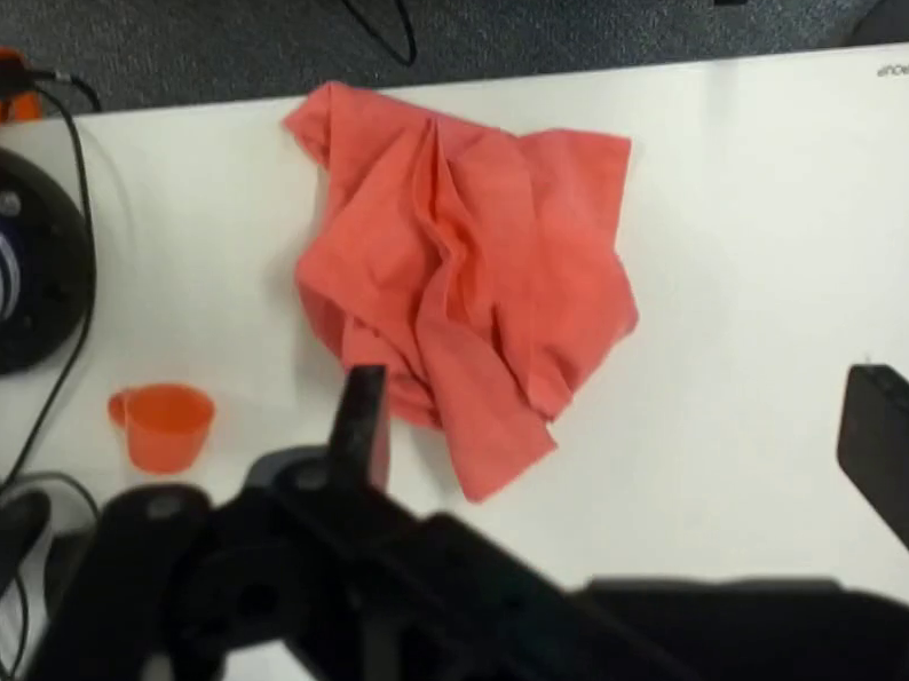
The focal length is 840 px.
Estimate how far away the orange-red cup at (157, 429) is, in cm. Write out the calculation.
Real size ≈ 6.1 cm
Endpoints: (118, 429), (210, 429)
Size in the image = 210 - 118 = 92 px
Depth = focal length × real size / size in the image = 840 × 6.1 / 92 = 55.7 cm
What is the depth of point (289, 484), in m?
0.113
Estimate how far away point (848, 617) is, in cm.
9.1
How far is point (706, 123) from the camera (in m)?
0.576
